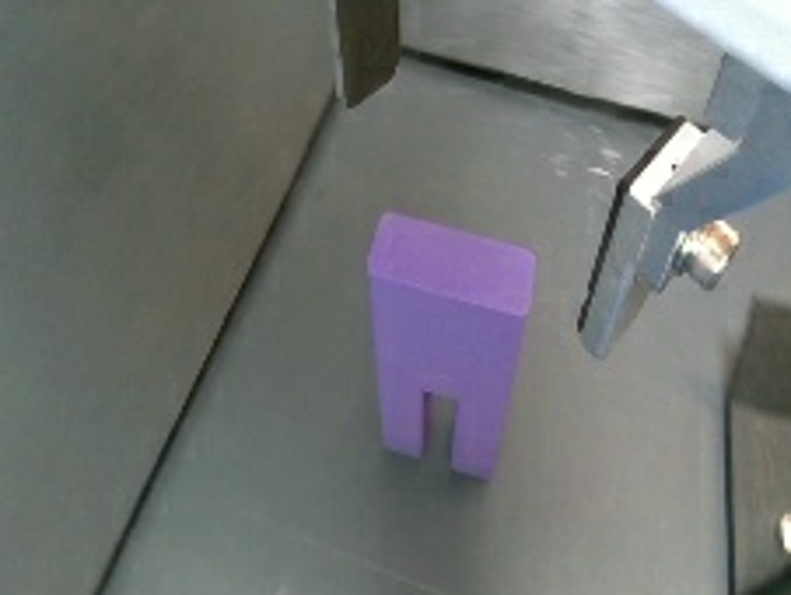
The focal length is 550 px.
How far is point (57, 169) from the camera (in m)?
0.226
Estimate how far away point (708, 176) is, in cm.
9.8
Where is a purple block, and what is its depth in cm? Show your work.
Location: (453, 306)
Opposite edges: (374, 332), (514, 362)
Apparent span = √((514 - 374)² + (362 - 332)²) = 143 px
True span ≈ 5.0 cm
Depth = focal length × true span / apparent span = 550 × 5.0 / 143 = 19.2 cm
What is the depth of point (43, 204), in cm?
22.1
